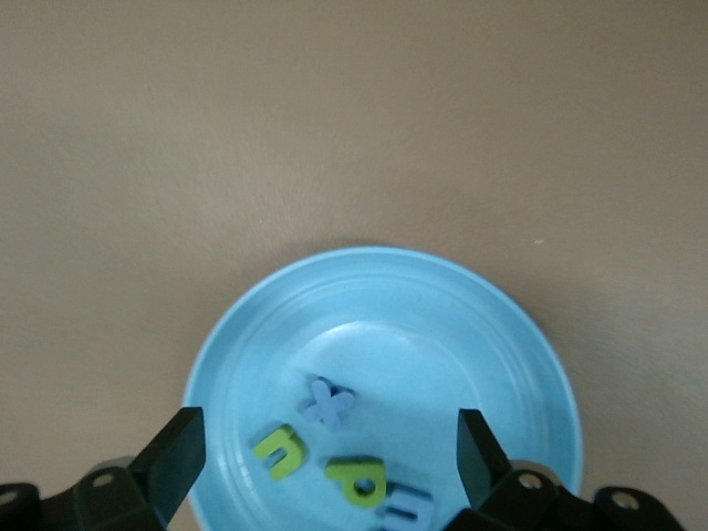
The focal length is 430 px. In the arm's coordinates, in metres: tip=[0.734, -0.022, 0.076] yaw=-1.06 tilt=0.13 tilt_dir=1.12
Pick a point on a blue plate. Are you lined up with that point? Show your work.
Blue plate: at (404, 329)
Where the gripper would land: (349, 386)
Error right in the image ≈ 0.030 m
Error up in the image ≈ 0.031 m
Image right, in the arm's axes = (cos(yaw), sin(yaw)) = (cos(-1.06), sin(-1.06)) = (0.489, -0.872)
Image up, in the arm's axes = (-sin(yaw), cos(yaw)) = (0.872, 0.489)
Move = error right * image right + error up * image up = 0.030 * (0.489, -0.872) + 0.031 * (0.872, 0.489) = (0.042, -0.011) m
Target = tip + move = (0.734, -0.022) + (0.042, -0.011) = (0.776, -0.033) m
Distance to move = sqrt(0.042^2 + (-0.011)^2) = 0.043 m
Lined up (within 0.02 m)? 0.043 >= 0.02, so no
